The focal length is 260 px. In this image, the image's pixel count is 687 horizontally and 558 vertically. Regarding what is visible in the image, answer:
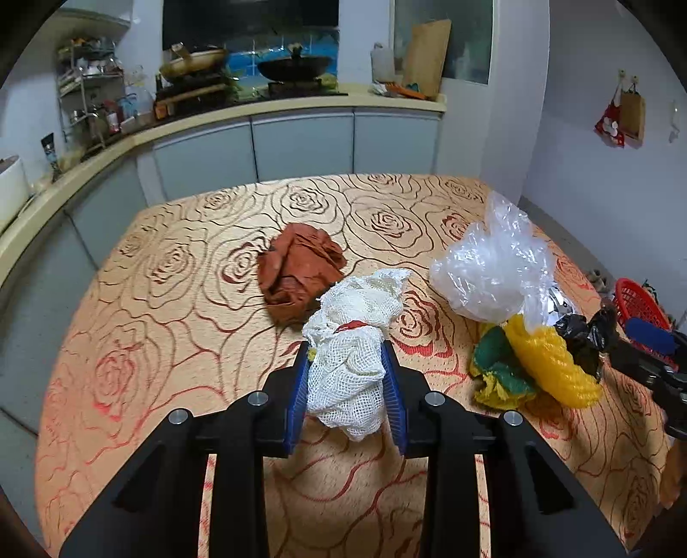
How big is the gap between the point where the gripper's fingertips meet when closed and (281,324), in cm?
8.5

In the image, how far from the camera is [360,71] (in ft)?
3.583

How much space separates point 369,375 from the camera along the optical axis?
9.7cm

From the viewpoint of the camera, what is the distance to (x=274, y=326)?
0.655 ft

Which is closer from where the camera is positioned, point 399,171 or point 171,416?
point 171,416

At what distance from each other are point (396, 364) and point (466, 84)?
105.1cm

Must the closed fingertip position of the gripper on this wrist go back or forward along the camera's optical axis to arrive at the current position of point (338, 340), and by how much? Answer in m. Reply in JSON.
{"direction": "back", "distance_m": 0.021}

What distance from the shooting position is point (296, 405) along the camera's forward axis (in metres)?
0.080

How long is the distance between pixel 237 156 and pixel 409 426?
3.110ft

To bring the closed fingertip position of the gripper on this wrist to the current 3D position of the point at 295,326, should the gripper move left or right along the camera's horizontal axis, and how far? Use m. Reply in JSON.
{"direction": "left", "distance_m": 0.037}

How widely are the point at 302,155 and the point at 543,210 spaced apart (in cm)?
208.5

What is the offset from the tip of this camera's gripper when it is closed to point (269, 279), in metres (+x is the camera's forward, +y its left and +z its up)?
(0.045, 0.050, 0.039)

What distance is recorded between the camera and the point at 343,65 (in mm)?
1053

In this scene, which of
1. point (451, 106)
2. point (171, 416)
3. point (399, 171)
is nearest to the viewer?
point (171, 416)

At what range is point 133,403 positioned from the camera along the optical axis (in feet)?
0.453

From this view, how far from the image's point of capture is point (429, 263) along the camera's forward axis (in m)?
0.256

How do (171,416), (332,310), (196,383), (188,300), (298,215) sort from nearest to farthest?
(171,416)
(332,310)
(196,383)
(188,300)
(298,215)

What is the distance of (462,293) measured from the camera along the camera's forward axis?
139 millimetres

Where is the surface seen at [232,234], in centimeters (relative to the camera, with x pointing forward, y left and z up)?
(29.1, 13.1, 6.1)

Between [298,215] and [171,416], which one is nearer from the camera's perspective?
[171,416]

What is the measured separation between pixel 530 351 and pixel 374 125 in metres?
0.968

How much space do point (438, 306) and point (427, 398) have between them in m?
0.152

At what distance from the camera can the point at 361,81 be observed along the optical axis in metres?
1.141

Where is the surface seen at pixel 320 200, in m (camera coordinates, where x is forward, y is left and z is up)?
(0.351, 0.031, 0.117)

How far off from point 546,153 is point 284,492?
99.13 inches

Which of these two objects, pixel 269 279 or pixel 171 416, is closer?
pixel 171 416

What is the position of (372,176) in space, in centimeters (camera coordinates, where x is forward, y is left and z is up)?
(41.4, -4.9, 18.2)
